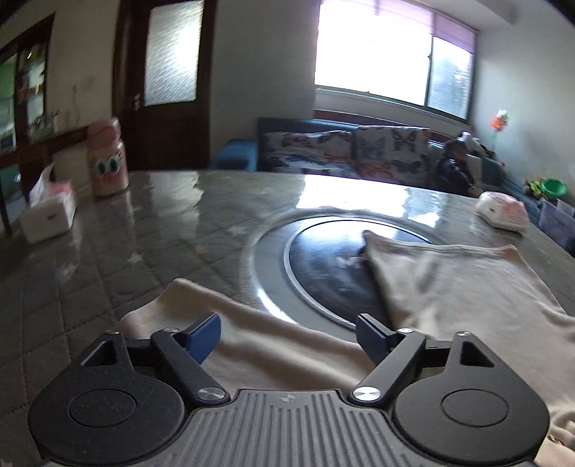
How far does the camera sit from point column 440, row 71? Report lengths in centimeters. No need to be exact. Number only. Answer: 218
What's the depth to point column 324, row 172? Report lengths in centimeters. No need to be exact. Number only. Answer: 156
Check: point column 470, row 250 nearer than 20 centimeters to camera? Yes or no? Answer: No.
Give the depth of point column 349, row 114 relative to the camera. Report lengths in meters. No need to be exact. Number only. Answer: 2.01
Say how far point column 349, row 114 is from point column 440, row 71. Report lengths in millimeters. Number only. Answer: 1563
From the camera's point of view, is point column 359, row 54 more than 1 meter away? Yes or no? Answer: Yes.
